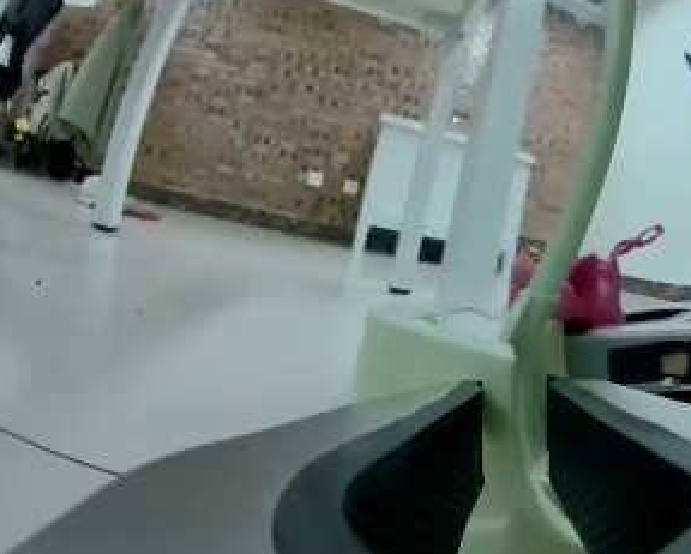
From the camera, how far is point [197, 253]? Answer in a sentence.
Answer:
The distance between the lens and point [197, 253] is 951 mm.
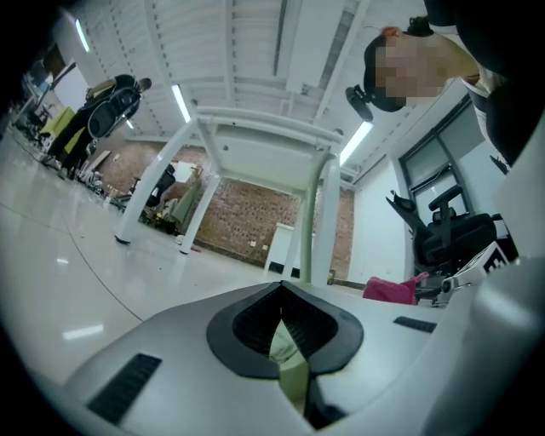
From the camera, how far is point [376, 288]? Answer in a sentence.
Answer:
The distance between the lens and point [376, 288] is 120 mm.
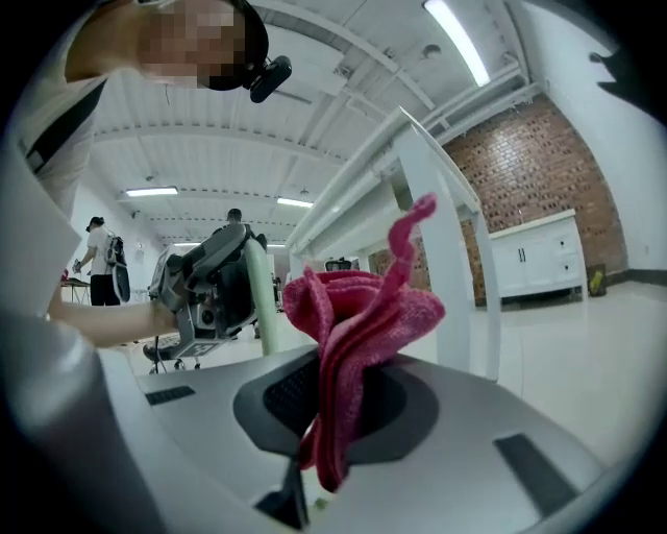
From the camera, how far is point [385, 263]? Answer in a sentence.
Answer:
The distance between the lens and point [385, 263] is 2987 mm.
